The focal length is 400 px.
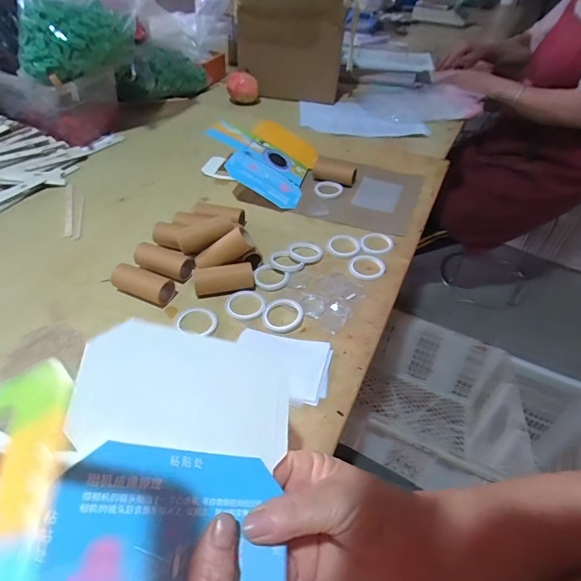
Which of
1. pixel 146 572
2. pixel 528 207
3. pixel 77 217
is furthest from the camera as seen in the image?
pixel 528 207

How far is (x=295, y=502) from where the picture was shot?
0.742 feet

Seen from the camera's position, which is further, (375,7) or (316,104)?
(375,7)

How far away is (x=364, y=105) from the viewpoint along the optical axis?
103.1 centimetres

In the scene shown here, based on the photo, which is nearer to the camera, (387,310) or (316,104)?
(387,310)

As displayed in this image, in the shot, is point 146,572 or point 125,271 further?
point 125,271

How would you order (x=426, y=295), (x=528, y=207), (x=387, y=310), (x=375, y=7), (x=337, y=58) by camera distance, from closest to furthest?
(x=387, y=310), (x=337, y=58), (x=528, y=207), (x=426, y=295), (x=375, y=7)

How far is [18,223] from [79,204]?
0.088 meters

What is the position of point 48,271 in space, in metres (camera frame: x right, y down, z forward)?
(-0.317, -0.024, 0.523)

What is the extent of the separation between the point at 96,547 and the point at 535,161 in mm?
1369

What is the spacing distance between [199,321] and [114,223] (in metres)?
0.259

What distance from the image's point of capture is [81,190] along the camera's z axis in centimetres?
65.1

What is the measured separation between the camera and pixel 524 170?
3.816ft

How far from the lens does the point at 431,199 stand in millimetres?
687

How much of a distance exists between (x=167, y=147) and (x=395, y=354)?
75.2cm

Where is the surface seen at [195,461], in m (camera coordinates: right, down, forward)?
(-0.052, 0.094, 0.219)

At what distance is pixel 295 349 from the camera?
0.433 m

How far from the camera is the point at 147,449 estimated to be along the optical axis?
0.206 metres

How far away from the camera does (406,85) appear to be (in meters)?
1.137

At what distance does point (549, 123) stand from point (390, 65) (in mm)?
465

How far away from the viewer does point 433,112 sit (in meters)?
1.008

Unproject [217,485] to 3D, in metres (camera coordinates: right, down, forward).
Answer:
(-0.040, 0.108, 0.221)

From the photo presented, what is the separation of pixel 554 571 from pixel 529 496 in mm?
49
